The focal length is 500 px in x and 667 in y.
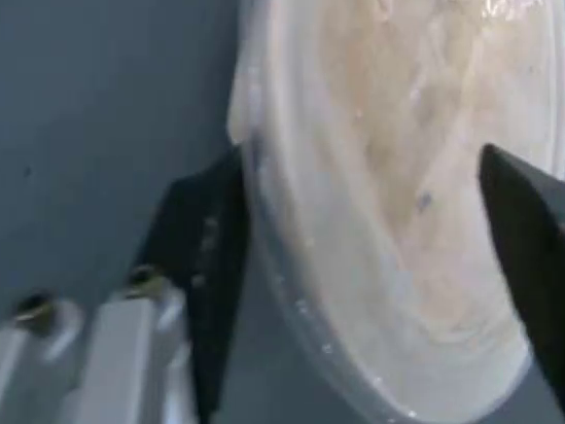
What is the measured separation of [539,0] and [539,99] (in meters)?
0.027

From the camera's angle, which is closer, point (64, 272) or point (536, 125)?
point (64, 272)

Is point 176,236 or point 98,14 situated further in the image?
point 98,14

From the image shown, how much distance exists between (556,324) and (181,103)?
117 millimetres

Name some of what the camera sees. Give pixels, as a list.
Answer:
- bowl (414, 66)

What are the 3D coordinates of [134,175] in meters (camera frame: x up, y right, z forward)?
(0.008, -0.043, 0.151)

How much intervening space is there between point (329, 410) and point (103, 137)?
10.7cm

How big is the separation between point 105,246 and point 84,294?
0.036ft

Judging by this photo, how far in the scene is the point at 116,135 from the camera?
14.9 centimetres

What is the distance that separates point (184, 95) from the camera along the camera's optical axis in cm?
16.3

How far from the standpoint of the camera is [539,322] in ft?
0.339

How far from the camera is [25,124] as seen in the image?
5.31 inches

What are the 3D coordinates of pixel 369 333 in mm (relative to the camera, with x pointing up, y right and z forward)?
(-23, 22, 125)

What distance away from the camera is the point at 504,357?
152 millimetres

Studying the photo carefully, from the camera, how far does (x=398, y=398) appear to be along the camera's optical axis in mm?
128

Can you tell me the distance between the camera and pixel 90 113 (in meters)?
0.145

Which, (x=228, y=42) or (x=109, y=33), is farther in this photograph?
(x=228, y=42)

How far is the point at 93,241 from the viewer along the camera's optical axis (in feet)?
0.467
